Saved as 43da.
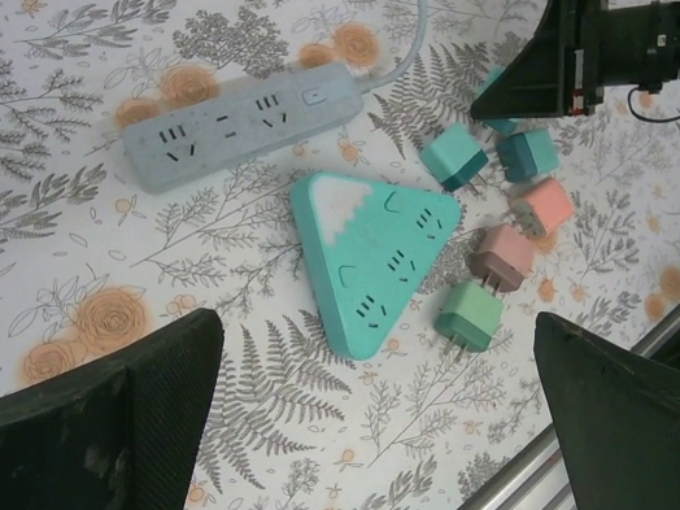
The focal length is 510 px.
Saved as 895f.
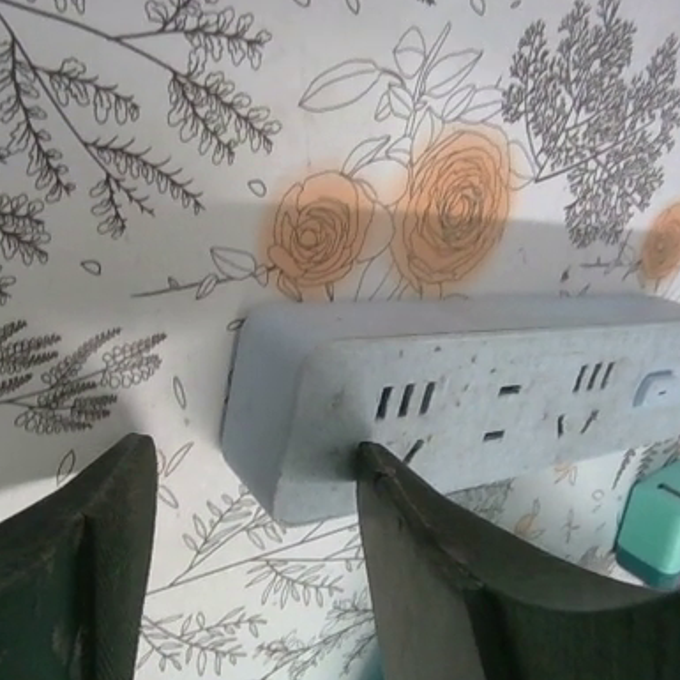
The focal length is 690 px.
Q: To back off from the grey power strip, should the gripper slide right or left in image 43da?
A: Right
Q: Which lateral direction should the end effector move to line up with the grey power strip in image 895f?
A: Right
